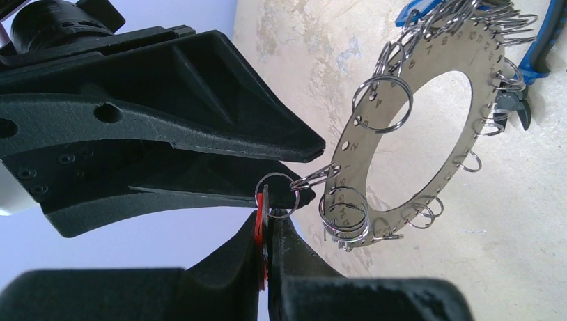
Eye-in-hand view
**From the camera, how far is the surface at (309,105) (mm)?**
Looks like 559 mm.

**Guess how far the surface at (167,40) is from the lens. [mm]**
The surface at (167,40) sits about 144 mm away.

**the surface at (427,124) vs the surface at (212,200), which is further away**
The surface at (427,124) is farther.

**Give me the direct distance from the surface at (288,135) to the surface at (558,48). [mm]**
That's roughly 262 mm.

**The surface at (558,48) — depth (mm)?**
Close to 237 mm.

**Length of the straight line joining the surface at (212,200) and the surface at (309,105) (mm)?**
The distance is about 445 mm.

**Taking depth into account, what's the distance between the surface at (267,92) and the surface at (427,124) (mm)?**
Best guess: 292 mm.

